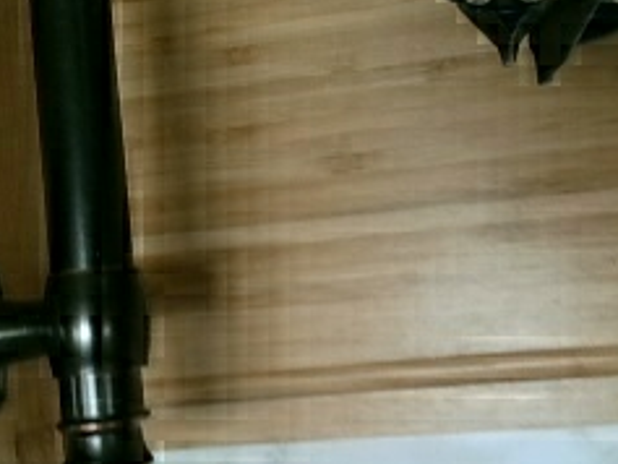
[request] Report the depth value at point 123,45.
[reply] Around 30.8 cm.
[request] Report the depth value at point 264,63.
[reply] Around 29.3 cm.
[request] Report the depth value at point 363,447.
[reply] Around 29.3 cm.
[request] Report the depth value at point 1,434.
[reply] Around 26.6 cm.
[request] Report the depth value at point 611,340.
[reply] Around 25.6 cm.
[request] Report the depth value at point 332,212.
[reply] Around 28.4 cm.
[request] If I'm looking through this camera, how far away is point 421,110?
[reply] Around 27.6 cm.
